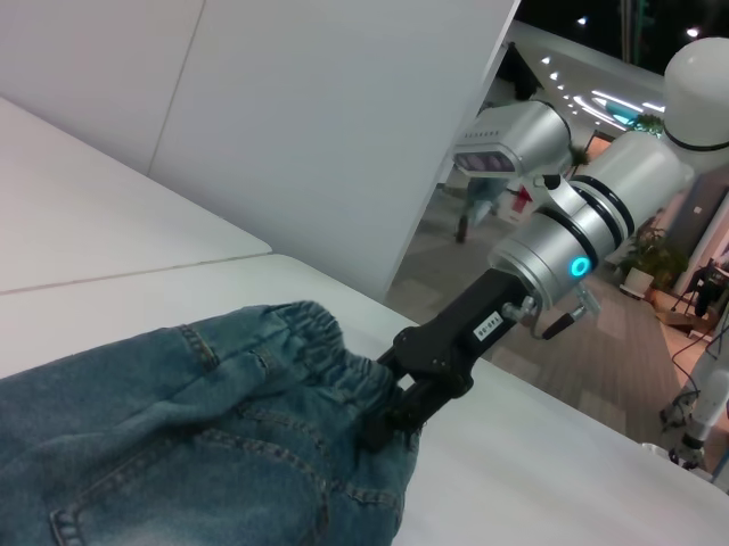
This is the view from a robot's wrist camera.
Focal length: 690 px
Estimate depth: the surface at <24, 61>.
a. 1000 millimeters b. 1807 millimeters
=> a. 1000 millimeters
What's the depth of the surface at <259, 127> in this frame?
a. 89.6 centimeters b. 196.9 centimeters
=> a. 89.6 centimeters
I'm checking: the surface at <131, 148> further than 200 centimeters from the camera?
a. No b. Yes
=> a. No
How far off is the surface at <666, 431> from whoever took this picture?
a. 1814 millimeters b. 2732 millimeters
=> b. 2732 millimeters
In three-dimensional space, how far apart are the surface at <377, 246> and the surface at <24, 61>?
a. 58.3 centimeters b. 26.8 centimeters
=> a. 58.3 centimeters
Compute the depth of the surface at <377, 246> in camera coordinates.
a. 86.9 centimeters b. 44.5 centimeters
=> a. 86.9 centimeters
